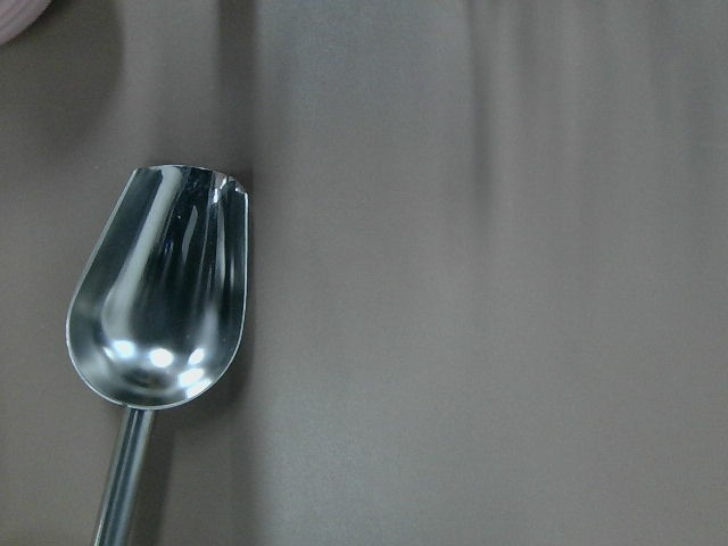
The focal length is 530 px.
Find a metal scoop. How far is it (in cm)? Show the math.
Location: (160, 296)
Opposite edges: (67, 318), (213, 384)
Apparent size = √((213 − 67)² + (384 − 318)²) = 160 px
Real size ≈ 8.5 cm
Depth = focal length × real size ÷ apparent size = 530 × 8.5 ÷ 160 = 28.2 cm
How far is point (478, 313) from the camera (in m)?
0.342
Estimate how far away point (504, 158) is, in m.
0.339
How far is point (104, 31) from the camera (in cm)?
32.5
